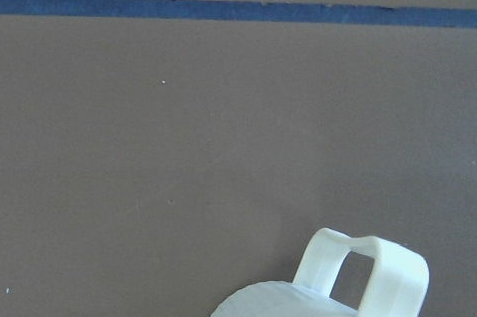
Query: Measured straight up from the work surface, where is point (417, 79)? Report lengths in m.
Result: Approx. 0.000m
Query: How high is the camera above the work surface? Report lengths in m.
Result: Approx. 0.233m
